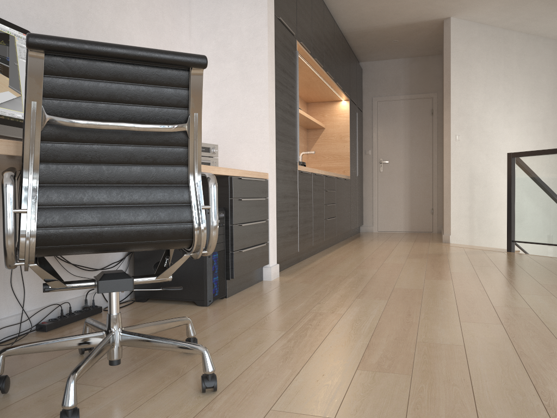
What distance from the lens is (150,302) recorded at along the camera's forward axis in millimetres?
2708

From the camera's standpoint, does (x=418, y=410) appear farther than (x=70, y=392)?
Yes

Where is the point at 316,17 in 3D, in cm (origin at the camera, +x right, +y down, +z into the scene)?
(38, -188, 472)

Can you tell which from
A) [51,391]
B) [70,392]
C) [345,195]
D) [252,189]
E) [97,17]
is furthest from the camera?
[345,195]

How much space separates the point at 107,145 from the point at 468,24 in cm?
570

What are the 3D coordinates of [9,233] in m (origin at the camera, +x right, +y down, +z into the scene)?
(-0.69, 0.06, 1.24)

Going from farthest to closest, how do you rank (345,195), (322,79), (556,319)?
(345,195), (322,79), (556,319)

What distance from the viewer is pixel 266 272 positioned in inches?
133

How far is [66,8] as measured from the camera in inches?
92.0

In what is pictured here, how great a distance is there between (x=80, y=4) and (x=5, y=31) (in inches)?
26.1

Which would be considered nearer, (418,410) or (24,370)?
(418,410)

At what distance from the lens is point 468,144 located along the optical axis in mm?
5918

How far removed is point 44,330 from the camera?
2121 millimetres

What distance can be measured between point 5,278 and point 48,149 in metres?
0.98

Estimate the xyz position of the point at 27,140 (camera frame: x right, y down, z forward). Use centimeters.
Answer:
(-65, -18, 125)

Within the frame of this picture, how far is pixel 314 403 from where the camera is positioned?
1371 mm

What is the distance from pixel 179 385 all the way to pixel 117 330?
26 cm

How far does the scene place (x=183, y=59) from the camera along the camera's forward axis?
133cm

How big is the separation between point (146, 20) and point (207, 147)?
86 cm

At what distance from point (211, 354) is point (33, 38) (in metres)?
1.20

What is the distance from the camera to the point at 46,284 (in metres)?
1.45

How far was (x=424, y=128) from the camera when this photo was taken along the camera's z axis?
7.39 metres

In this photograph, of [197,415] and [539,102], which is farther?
[539,102]
